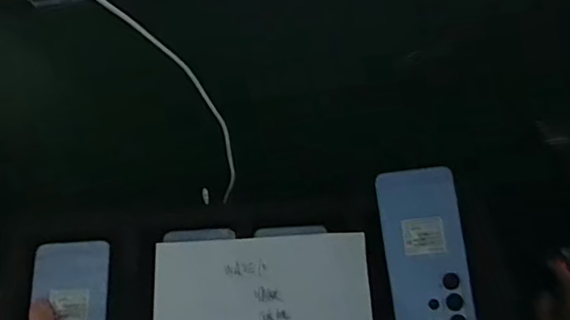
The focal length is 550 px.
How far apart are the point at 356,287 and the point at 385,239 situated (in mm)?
56

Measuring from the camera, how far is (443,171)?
0.548 m

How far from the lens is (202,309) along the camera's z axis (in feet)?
1.743

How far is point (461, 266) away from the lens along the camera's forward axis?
521 mm

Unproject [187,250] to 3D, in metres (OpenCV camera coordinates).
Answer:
(-0.096, 0.090, 0.551)

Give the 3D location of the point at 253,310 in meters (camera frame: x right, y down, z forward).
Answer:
(-0.030, 0.144, 0.527)

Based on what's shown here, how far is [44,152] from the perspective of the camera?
0.590m

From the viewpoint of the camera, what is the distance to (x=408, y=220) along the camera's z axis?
535 mm

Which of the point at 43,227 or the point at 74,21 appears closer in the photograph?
the point at 74,21

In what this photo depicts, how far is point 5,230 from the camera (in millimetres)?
617

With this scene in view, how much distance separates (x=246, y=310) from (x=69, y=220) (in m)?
0.216

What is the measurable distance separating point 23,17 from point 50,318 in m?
0.293

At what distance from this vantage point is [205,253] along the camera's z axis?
1.803 feet

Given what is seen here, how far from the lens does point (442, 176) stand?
21.42 inches

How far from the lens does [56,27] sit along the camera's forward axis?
1.763ft

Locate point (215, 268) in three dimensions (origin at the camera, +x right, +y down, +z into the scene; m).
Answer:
(-0.068, 0.107, 0.544)

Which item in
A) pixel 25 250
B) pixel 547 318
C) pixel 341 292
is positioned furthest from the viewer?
pixel 547 318

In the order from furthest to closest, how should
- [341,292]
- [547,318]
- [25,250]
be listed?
[547,318] → [25,250] → [341,292]

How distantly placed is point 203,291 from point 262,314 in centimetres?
6.2

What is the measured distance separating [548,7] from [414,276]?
1.431ft

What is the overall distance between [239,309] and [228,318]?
0.041 feet

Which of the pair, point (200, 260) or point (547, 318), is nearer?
point (200, 260)

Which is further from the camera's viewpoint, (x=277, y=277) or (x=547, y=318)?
(x=547, y=318)
